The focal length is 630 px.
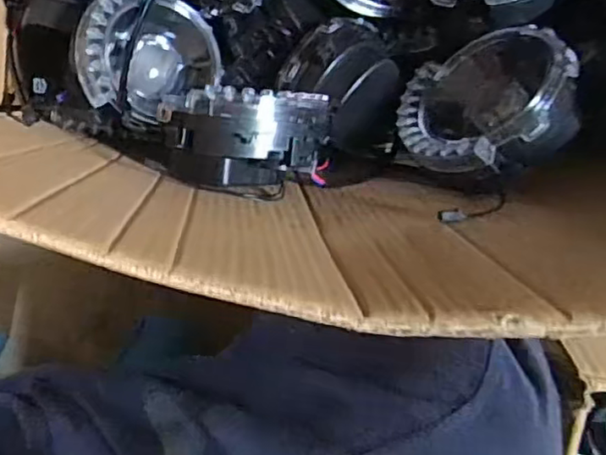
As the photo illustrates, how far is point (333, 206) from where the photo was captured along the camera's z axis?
16.65 inches

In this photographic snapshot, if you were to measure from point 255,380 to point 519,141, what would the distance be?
0.22 metres

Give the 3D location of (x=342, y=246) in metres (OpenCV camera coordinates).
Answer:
(0.020, 0.009, 0.341)

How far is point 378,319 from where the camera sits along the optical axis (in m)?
0.25

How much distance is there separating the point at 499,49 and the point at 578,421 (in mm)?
249

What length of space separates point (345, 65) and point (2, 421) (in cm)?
33.0

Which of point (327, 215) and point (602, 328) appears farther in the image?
point (327, 215)

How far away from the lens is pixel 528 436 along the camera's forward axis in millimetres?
321

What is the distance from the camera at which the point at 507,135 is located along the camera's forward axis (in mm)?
420

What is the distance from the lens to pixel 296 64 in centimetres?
46.2

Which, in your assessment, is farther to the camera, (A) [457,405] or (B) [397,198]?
(B) [397,198]

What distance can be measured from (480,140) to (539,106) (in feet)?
0.13

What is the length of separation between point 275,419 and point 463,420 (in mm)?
88

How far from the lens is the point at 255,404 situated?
1.083 feet

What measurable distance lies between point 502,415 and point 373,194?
0.616 ft

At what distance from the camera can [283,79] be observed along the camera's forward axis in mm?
467

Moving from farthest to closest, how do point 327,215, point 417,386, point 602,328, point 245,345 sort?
point 327,215 > point 245,345 > point 417,386 > point 602,328

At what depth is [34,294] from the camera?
725 mm

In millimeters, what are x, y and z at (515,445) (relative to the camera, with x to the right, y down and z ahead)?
(97, 101, 317)

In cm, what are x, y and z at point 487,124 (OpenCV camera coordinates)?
(12.5, -7.2, 45.6)

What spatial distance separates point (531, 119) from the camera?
41.5 centimetres

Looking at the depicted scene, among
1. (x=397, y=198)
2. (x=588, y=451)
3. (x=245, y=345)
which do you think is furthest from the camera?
(x=588, y=451)

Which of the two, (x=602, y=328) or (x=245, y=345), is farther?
(x=245, y=345)
